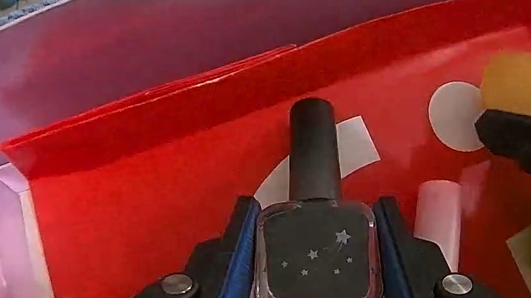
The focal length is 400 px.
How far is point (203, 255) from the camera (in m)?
0.089
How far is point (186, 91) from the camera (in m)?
0.126
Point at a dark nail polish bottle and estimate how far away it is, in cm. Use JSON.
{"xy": [316, 270], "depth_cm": 9.9}
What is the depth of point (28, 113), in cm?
11.0
